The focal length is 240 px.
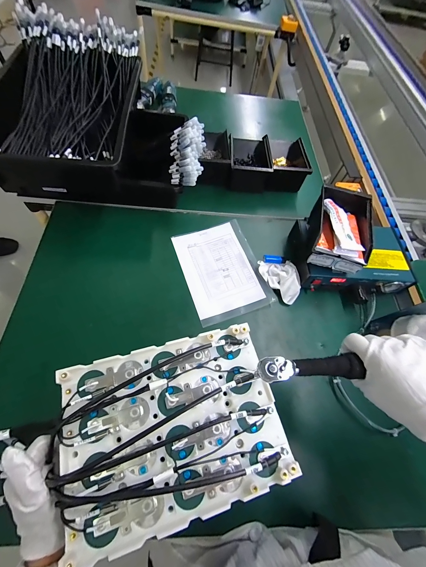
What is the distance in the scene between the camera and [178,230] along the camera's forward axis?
58.9cm

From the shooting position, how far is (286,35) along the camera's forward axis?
3.944ft

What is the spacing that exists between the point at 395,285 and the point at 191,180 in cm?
48.7

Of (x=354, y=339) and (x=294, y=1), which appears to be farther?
(x=294, y=1)

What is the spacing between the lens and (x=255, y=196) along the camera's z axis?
68.0 cm

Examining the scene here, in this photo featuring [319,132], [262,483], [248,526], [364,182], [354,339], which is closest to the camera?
[262,483]

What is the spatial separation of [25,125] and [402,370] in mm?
841

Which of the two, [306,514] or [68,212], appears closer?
[306,514]

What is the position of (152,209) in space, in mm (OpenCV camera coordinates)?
(-155, -191, 620)

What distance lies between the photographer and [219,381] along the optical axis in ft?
0.993

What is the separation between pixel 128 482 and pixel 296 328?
1.275 feet

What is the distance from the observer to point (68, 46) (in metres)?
0.599

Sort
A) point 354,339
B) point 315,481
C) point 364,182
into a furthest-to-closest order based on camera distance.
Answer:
point 364,182 → point 315,481 → point 354,339

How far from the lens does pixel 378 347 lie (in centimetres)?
26.2

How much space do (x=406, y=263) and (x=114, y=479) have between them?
2.087 ft

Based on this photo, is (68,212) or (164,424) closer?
(164,424)

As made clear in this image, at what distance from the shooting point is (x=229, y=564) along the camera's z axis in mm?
300

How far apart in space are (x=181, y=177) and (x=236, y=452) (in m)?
0.503

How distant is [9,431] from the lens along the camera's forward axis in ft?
1.217

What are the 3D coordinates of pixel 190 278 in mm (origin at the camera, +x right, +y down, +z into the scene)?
(-49, -11, 535)

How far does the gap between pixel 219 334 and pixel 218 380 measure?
0.189ft

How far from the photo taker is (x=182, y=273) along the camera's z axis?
53.9 cm

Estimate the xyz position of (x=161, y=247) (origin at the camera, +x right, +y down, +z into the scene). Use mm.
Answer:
(-120, -83, 560)
